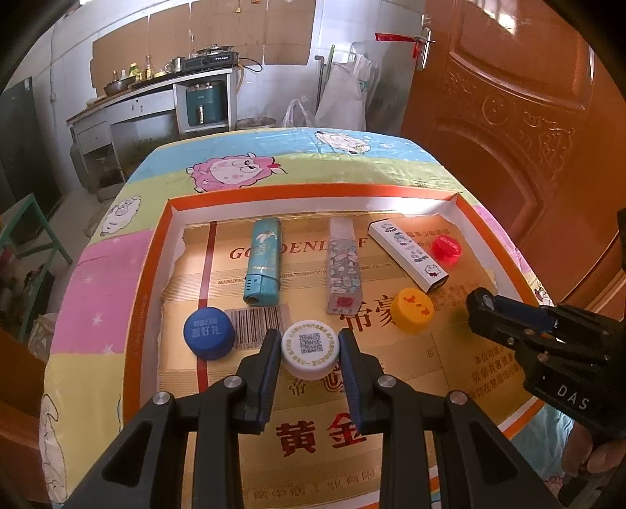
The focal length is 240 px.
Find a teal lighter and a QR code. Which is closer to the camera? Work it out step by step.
Teal lighter: at (261, 285), depth ≈ 14.6 cm
QR code: at (309, 342), depth ≈ 11.5 cm
Compare the depths: 11.5 < 14.6
Closer: QR code
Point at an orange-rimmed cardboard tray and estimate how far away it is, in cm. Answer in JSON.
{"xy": [196, 262], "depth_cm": 17.3}
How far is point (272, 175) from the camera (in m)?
0.268
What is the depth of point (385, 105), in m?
1.116
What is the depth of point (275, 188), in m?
0.192
